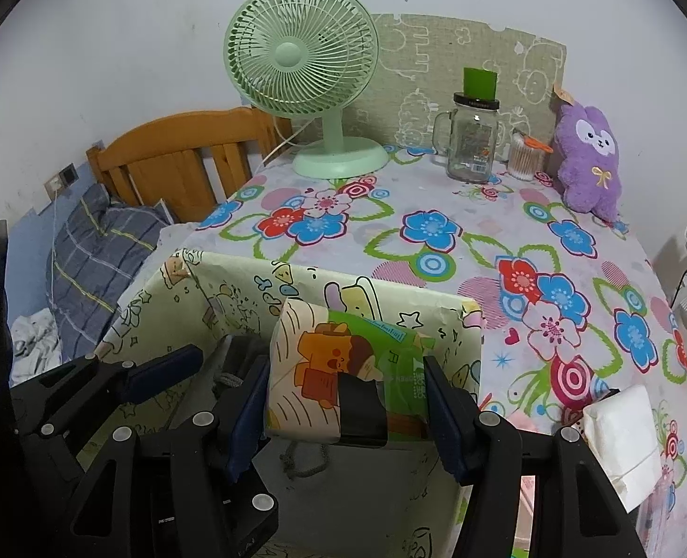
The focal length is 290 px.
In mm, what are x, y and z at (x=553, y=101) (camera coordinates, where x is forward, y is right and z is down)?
(362, 395, -342)

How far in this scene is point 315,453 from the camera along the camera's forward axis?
167mm

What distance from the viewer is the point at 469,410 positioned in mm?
79

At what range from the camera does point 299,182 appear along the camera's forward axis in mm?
454

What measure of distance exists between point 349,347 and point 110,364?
4.96 inches

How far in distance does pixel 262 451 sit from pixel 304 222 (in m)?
0.276

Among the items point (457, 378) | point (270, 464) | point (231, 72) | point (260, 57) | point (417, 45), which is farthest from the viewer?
point (417, 45)

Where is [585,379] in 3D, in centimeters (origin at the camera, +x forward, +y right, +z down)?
(17.7, 21.3, 8.6)

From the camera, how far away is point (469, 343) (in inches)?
4.73

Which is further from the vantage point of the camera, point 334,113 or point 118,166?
point 118,166

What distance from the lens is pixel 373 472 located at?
155mm

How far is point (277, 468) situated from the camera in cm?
15.9

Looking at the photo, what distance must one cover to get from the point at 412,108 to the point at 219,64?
1.516ft

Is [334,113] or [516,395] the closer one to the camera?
[516,395]

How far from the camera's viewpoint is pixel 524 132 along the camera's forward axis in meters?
0.436

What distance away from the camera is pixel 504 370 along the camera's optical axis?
0.655ft

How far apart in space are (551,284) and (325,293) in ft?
0.842

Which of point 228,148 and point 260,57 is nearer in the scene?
point 260,57

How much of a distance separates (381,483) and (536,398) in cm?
13.7

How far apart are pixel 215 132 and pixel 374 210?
510mm

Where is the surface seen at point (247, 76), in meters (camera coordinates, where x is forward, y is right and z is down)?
(0.322, -0.136, -0.289)

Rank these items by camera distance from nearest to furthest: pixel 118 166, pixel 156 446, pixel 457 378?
pixel 156 446 → pixel 457 378 → pixel 118 166

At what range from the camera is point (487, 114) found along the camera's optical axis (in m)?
0.340
